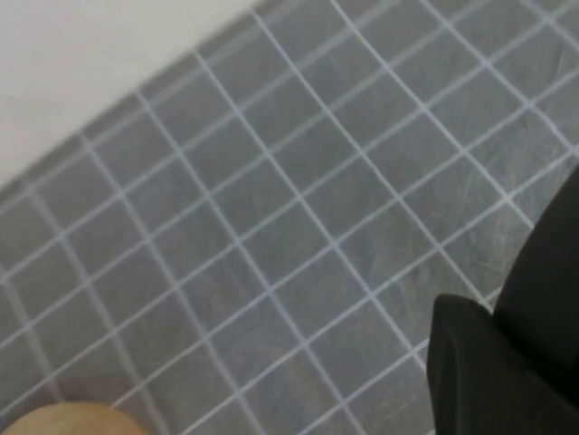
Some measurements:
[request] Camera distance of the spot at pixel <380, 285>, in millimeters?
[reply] About 307 millimeters.
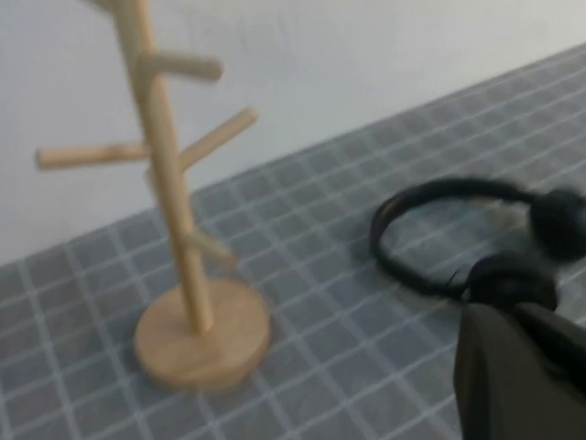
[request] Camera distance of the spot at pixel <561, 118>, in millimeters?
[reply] About 695 millimeters.
